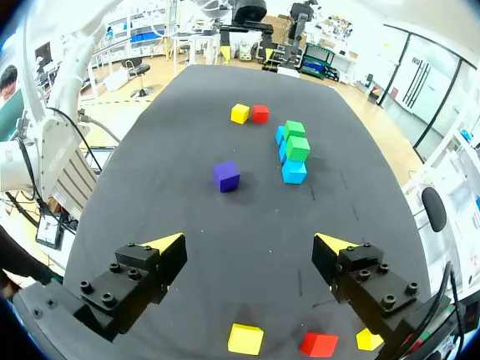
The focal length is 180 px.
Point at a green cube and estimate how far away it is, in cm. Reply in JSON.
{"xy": [297, 147], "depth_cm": 26.5}
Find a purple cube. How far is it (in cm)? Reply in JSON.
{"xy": [227, 174], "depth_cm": 24.6}
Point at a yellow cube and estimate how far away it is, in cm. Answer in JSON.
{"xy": [240, 111], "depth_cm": 36.0}
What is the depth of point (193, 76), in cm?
53.2
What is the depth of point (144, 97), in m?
1.79
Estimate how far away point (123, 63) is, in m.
1.34
